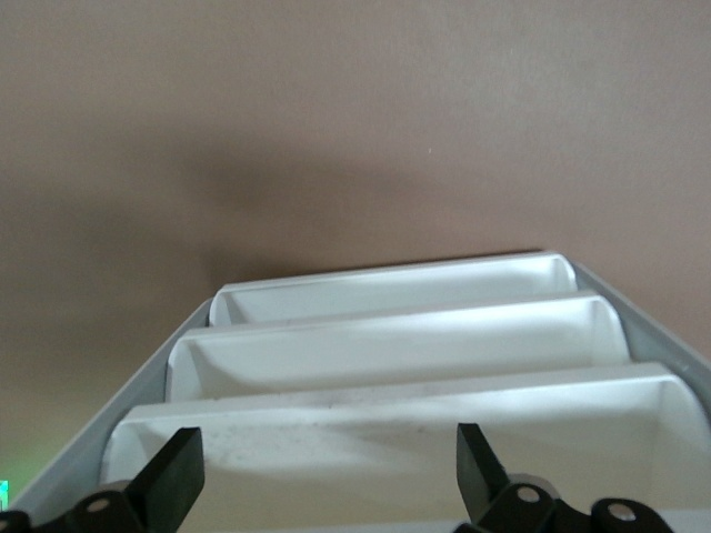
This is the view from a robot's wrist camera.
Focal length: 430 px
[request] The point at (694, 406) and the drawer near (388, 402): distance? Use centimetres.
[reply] 12.3 centimetres
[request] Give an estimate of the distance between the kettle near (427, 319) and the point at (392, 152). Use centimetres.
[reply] No kettle in this image
